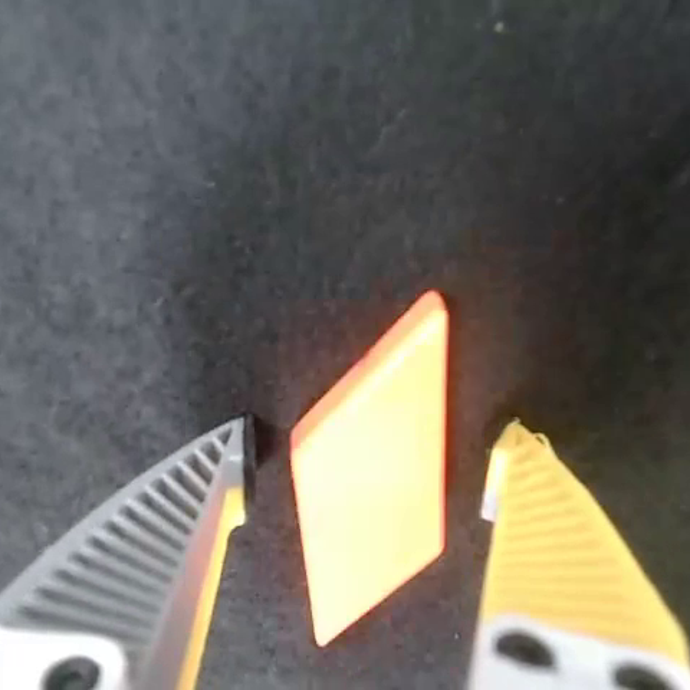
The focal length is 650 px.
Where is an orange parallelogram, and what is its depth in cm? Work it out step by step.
Location: (368, 444)
Edge pixels: (292, 467), (442, 469)
Size in the image = √((442 - 292)² + (469 - 467)²) = 150 px
Real size ≈ 2.6 cm
Depth = focal length · real size / size in the image = 650 · 2.6 / 150 = 11.3 cm
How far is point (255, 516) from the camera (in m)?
0.115
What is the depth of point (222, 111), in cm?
8.0
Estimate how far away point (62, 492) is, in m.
0.111
